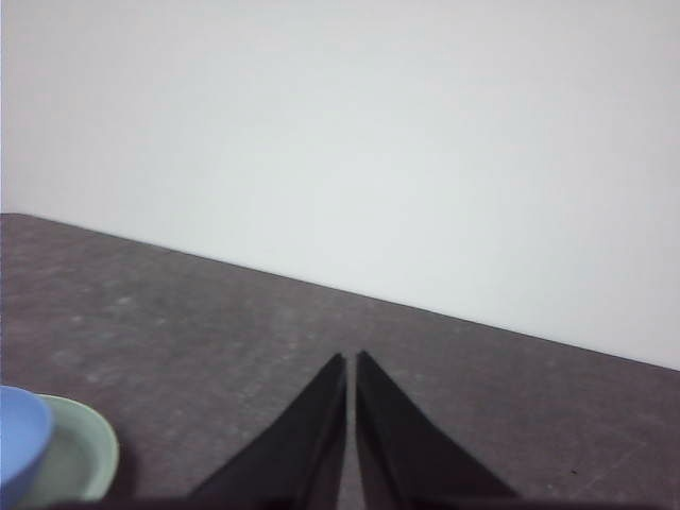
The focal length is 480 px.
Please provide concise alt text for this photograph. A blue dish and a pale green dish sit at the left edge of a dark surface with a plain, pale background behind it.
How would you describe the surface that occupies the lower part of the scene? It is a dark, brownish-grey surface that is mostly bare.
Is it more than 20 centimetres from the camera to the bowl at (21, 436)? yes
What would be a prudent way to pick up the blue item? It would be prudent to grip it gently by its rim and lift it slowly, so as not to disturb the item beside it.
